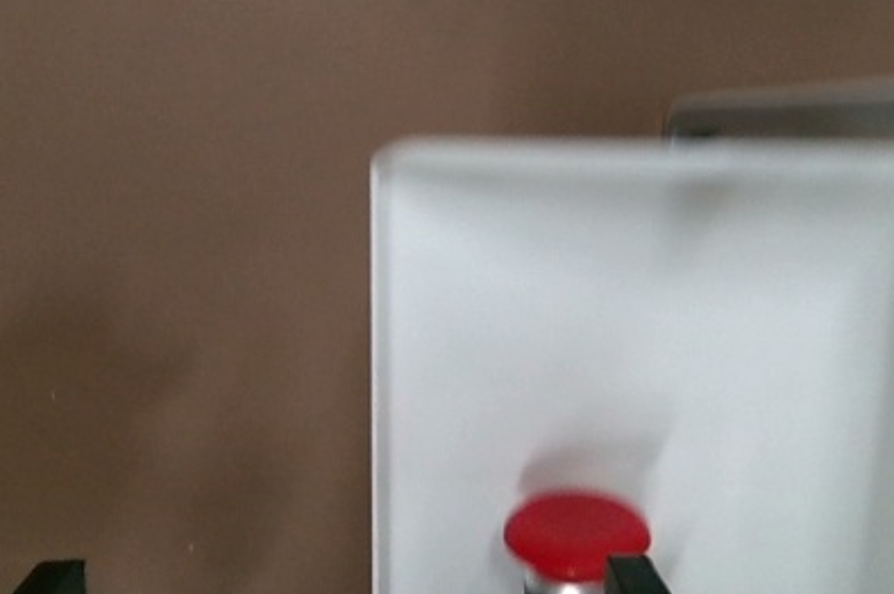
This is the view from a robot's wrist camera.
**Question:** Is the red button wider than a width of 0.077m?
**Answer:** no

**Question:** For the open white drawer at (445, 384) to reach the red button, which vertical direction in the image does it need to move?
**Answer:** down

